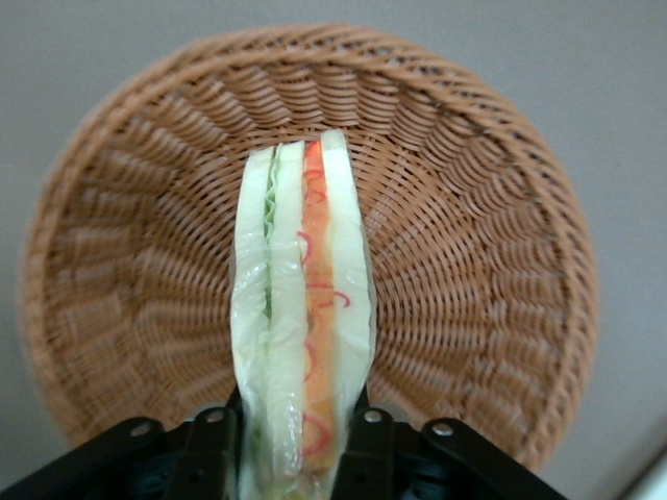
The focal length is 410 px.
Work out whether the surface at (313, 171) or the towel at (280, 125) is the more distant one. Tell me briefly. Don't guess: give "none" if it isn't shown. none
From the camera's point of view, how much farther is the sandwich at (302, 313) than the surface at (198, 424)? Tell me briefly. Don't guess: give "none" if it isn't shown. 2.5 cm farther.
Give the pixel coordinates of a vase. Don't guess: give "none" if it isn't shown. none
